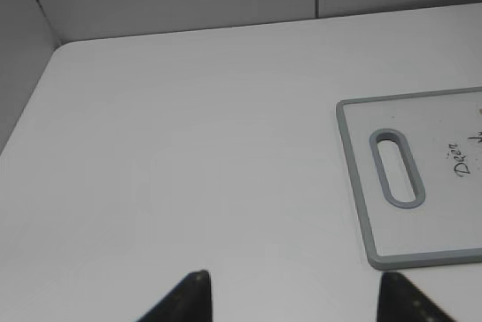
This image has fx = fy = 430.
How far to go forward till I'm level with the board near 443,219?
1. 25.9 centimetres
2. 14.7 centimetres
Answer:
1
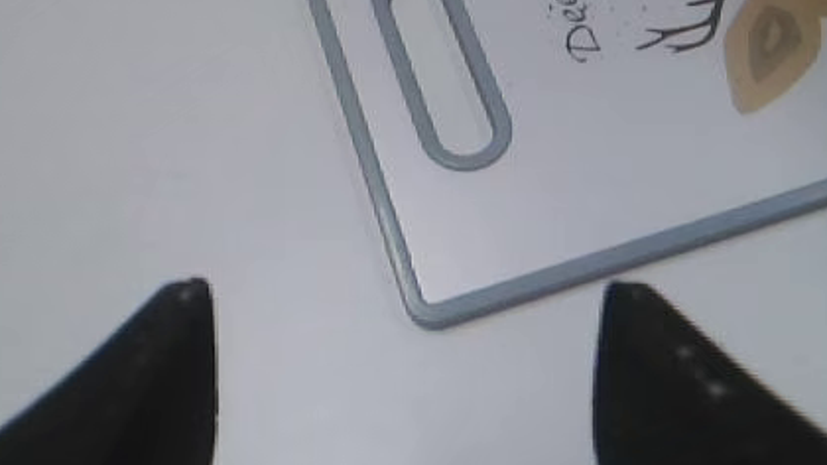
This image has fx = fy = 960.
How far to go forward till I'm level with the board near 538,166?
1. 57.1 centimetres
2. 26.2 centimetres
3. 272.0 centimetres
4. 124.7 centimetres
Answer:
2
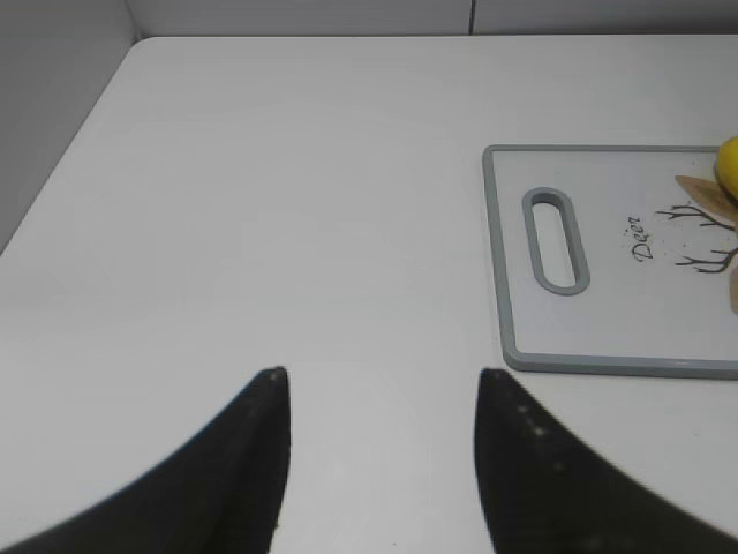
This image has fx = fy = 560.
How far to go forward till I'm level with the board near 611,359?
1. 33.9 centimetres
2. 22.0 centimetres
Answer:
2
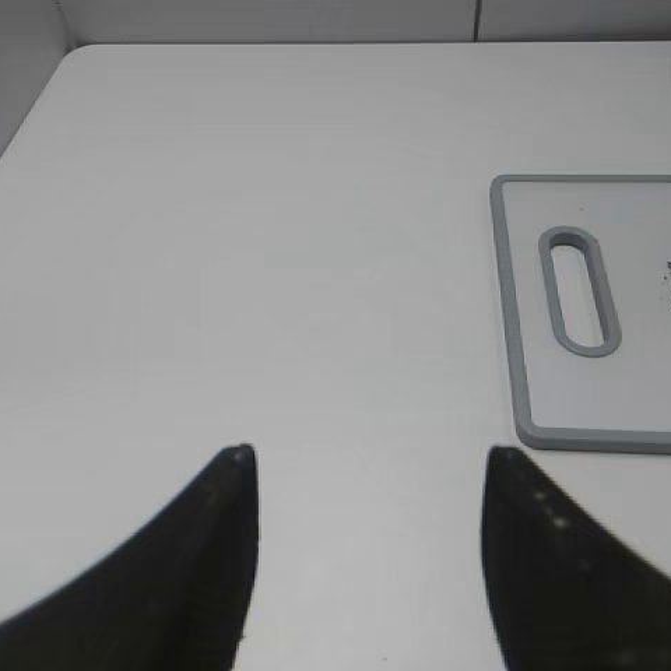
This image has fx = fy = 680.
How far to go forward till I'm level with the board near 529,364?
1. 11.9 centimetres
2. 26.2 centimetres
Answer:
2
